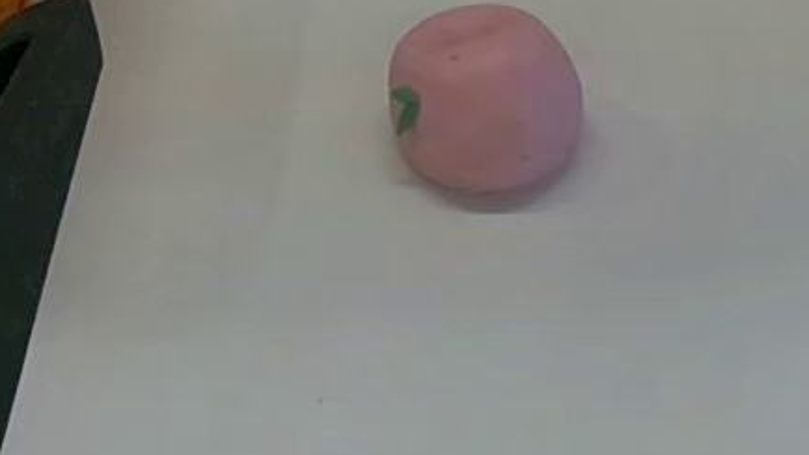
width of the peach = 6.2 centimetres
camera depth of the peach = 37.2 centimetres
